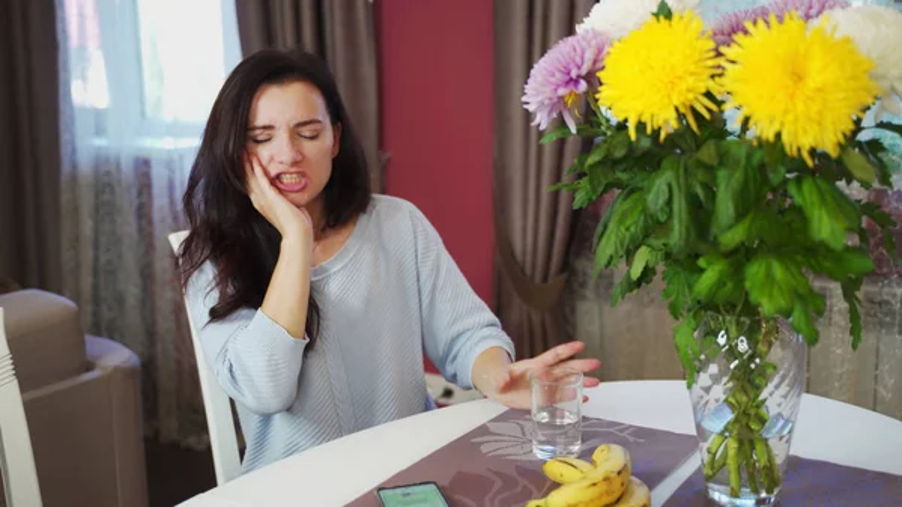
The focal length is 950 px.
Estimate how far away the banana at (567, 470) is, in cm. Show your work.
Edge pixels: (542, 468), (594, 468)
Real span: about 6.4 cm
Apparent span = 594 - 542 = 52 px
Depth = focal length * real span / apparent span = 950 * 6.4 / 52 = 116.9 cm
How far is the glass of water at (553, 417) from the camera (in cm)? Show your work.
Edge pixels: (560, 377), (560, 457)
Real span: about 11.0 cm
Apparent span = 457 - 377 = 80 px
Depth = focal length * real span / apparent span = 950 * 11.0 / 80 = 130.6 cm
